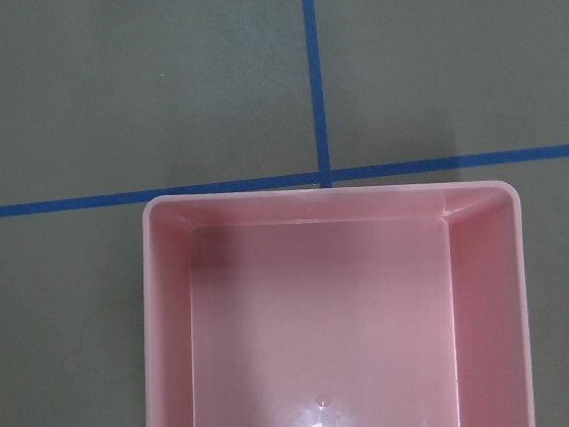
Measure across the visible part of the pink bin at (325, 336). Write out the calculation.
True size ≈ 24.6 cm
Opposite edges: (146, 341), (529, 334)
Size in the image = √((529 − 146)² + (341 − 334)²) = 383 px
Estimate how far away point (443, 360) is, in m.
0.393
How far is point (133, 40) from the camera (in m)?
0.437
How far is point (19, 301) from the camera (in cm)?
43.2
